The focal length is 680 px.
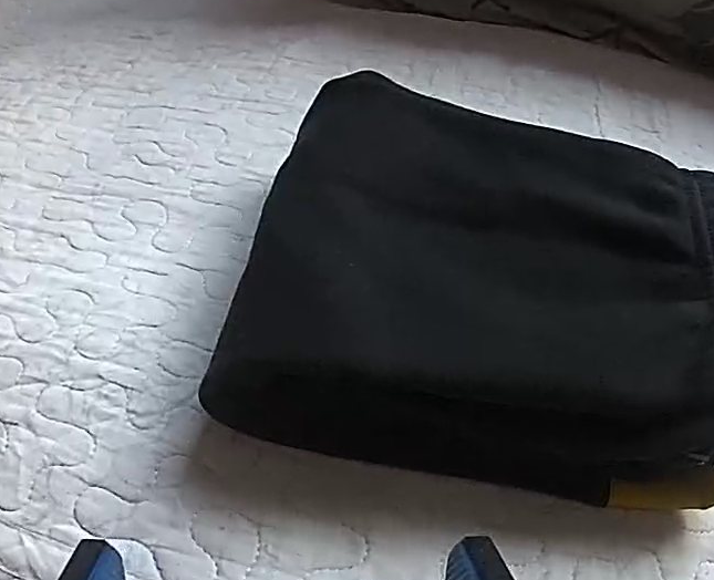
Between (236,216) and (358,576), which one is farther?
(236,216)

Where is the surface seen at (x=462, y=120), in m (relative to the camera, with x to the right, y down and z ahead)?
(0.043, -0.069, 0.270)

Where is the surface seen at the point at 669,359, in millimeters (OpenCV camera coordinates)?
(99, 19, 200)

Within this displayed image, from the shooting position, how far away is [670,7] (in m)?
0.45

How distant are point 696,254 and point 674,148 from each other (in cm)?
17.5

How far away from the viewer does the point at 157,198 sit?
0.31 m

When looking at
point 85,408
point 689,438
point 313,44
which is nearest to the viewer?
point 689,438

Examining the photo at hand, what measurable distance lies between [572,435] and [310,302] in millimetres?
91

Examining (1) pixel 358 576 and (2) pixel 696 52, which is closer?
(1) pixel 358 576

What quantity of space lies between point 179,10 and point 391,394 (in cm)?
39.8

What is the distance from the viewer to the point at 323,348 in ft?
0.66

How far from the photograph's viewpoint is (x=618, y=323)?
211 mm

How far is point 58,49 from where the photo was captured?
43.4cm

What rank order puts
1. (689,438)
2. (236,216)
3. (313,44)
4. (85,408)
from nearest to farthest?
(689,438) → (85,408) → (236,216) → (313,44)

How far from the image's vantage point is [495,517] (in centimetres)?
21.4

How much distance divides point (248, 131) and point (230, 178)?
1.68 inches

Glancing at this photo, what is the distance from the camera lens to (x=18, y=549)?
7.67 inches

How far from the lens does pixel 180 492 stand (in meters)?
0.21

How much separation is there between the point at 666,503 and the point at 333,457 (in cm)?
11.9

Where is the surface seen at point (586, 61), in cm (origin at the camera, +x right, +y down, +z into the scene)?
(16.4, -16.5, 45.1)

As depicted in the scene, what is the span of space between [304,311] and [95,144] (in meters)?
0.20

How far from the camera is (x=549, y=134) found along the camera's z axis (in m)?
0.27

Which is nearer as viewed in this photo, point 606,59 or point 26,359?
point 26,359
